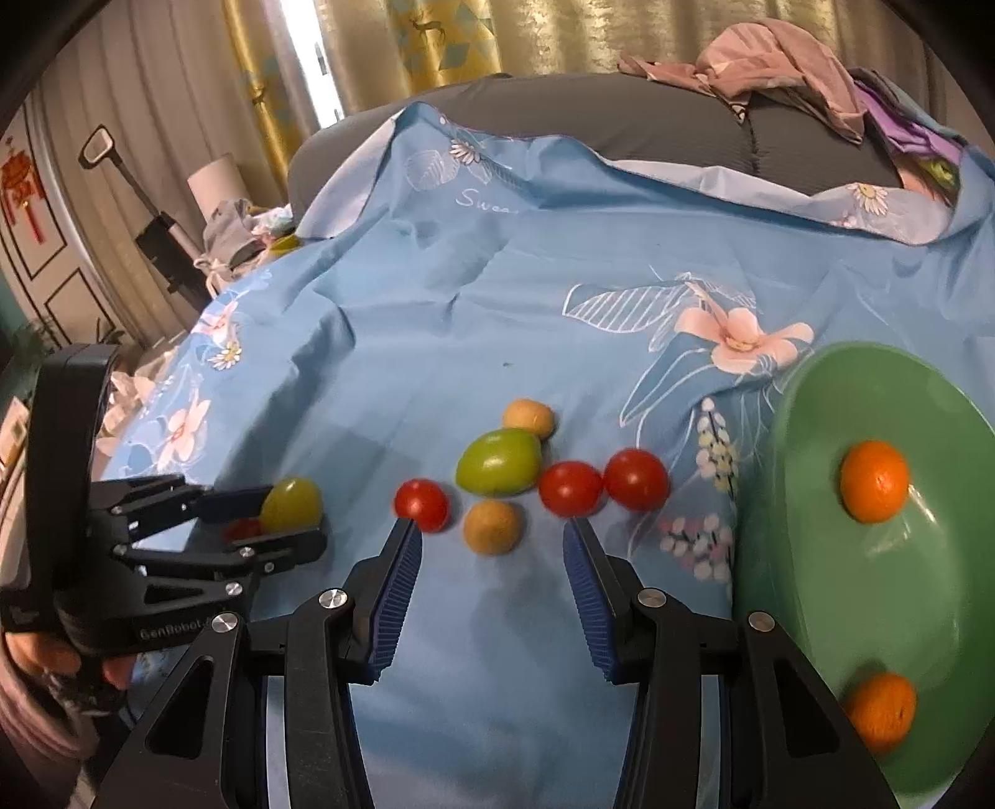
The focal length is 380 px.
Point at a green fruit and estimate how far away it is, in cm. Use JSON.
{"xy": [498, 472], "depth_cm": 18.1}
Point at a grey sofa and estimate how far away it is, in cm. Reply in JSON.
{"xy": [622, 119], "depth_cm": 36.5}
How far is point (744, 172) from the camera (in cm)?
35.0
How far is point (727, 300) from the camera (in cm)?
24.4
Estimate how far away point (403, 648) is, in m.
0.152
